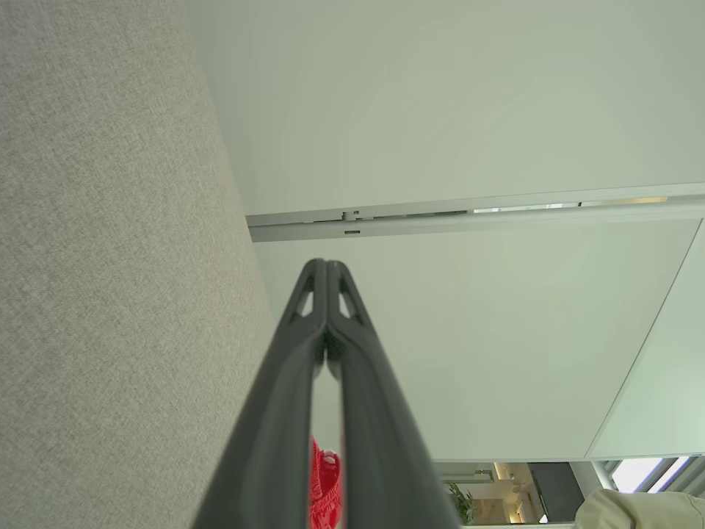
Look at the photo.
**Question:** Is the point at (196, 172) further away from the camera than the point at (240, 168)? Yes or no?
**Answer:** No.

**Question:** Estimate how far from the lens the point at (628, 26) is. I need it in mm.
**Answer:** Approx. 566 millimetres.

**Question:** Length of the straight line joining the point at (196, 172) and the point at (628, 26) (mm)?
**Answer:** Approx. 696 millimetres.

